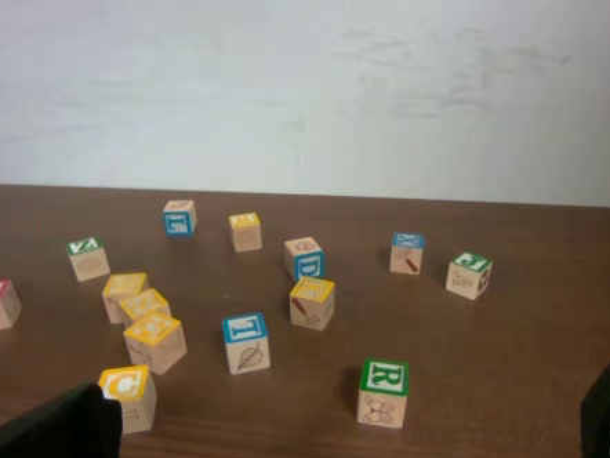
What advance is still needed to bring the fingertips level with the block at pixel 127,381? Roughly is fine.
15 cm

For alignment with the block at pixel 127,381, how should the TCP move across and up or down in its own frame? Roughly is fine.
13 cm left; 13 cm down

